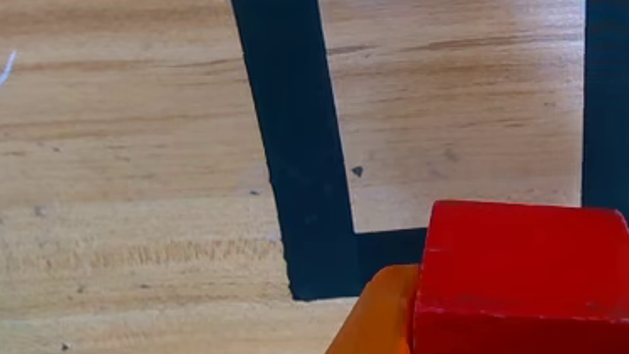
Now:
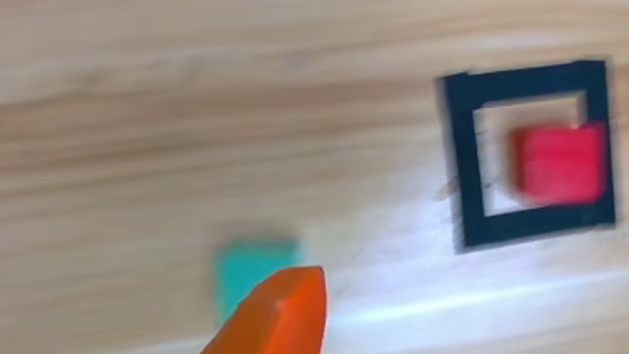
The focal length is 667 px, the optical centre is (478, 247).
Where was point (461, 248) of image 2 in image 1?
[302, 291]
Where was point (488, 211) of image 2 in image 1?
[357, 225]
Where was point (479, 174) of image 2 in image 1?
[335, 147]
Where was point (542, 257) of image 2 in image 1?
hidden
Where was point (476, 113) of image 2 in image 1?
[321, 4]
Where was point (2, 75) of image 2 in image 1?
out of view
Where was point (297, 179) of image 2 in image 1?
out of view
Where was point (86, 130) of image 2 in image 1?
out of view
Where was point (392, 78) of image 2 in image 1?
out of view
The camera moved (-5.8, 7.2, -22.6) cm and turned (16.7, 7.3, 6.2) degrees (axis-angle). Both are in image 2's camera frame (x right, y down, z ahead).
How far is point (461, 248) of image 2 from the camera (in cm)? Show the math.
In image 1: (302, 291)
Lens distortion: small
Without the rotation = (302, 291) rotated by (-16.7, -7.3, -6.2) degrees = (208, 530)
Parallax in y = 530 − 248 = 282 px
Pixels from centre = 530 − 247 = 283 px
Depth = (focal length × move down − pixels from centre × move ahead) / parallax = (667 × 7.2 − 283 × (-22.6)) / 282 = (4802.4 − (-6395.8)) / 282 = 11198.2 / 282 = 39.7 cm
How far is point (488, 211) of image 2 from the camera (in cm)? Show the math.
In image 1: (357, 225)
Lens distortion: small
Without the rotation = (357, 225) rotated by (-16.7, -7.3, -6.2) degrees = (269, 445)
Parallax in y = 445 − 211 = 234 px
Pixels from centre = 445 − 247 = 198 px
Depth = (focal length × move down − pixels from centre × move ahead) / parallax = (667 × 7.2 − 198 × (-22.6)) / 234 = (4802.4 − (-4474.8)) / 234 = 9277.2 / 234 = 39.6 cm
